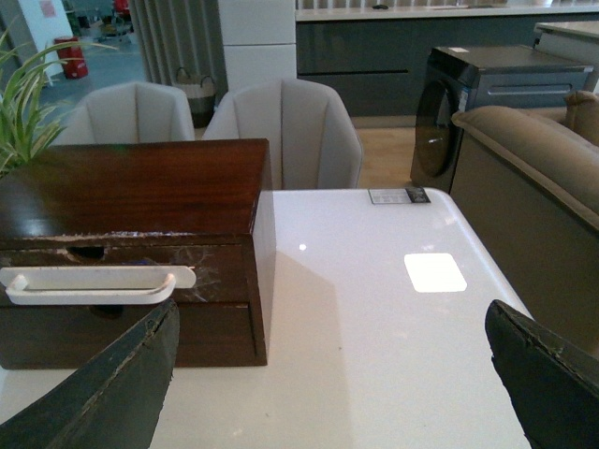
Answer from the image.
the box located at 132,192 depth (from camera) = 45.3 centimeters.
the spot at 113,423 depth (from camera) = 7.0 centimeters.
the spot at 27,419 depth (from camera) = 6.1 centimeters.
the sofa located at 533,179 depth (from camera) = 119.5 centimeters.
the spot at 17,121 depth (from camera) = 67.6 centimeters.
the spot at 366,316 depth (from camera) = 57.3 centimeters.
